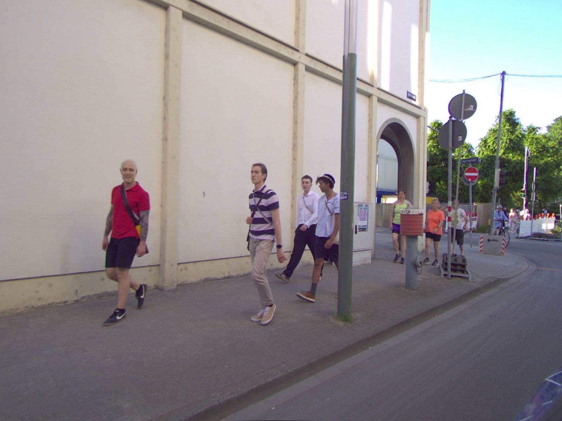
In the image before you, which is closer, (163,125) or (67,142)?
(67,142)

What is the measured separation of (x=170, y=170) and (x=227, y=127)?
1361mm

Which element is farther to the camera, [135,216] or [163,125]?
[163,125]

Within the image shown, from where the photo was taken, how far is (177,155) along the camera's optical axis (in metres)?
5.25

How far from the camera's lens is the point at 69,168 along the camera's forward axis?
435cm

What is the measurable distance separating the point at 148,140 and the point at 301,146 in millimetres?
3149

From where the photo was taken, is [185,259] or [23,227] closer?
[23,227]

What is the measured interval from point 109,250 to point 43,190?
1.07m

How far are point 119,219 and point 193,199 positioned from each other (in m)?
1.68

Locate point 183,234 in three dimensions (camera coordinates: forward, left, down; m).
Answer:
(5.46, 1.53, 0.37)

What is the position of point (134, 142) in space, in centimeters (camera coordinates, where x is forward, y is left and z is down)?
(490, 208, -93)

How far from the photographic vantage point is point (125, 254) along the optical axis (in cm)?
393

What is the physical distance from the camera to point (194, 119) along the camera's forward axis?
5.56m

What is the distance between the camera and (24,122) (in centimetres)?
401

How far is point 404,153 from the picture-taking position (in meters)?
11.0

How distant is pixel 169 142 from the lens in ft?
16.9

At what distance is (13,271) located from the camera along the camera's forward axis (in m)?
3.95

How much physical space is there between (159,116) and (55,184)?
5.53ft

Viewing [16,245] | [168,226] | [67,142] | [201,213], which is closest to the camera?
[16,245]

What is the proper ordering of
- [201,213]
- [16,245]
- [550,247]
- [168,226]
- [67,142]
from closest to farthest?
[16,245] < [67,142] < [168,226] < [201,213] < [550,247]

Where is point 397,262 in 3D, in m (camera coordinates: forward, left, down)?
(8.40, -2.78, 1.19)

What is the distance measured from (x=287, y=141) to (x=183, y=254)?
304cm

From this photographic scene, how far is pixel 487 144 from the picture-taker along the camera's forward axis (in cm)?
3255
